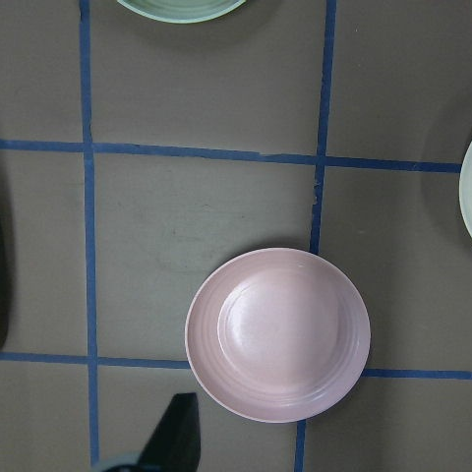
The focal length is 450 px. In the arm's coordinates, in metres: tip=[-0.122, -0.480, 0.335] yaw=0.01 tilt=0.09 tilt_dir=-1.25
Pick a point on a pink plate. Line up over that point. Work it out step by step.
Pink plate: pixel (278, 322)
Where the gripper would land: (302, 230)
Offset right in the image: about -0.028 m
Offset up in the image: about -0.105 m
Image right, in the arm's axes = (cos(yaw), sin(yaw)) = (cos(0.01), sin(0.01)) = (1.000, 0.010)
Image up, in the arm's axes = (-sin(yaw), cos(yaw)) = (-0.010, 1.000)
Move = offset right * image right + offset up * image up = -0.028 * (1.000, 0.010) + (-0.105) * (-0.010, 1.000) = (-0.027, -0.105) m
Target = tip + move = (-0.122, -0.480) + (-0.027, -0.105) = (-0.149, -0.585) m
Distance to move = sqrt((-0.027)^2 + (-0.105)^2) = 0.108 m
Lined up before the move (within 0.02 m)? 0.108 >= 0.02, so no
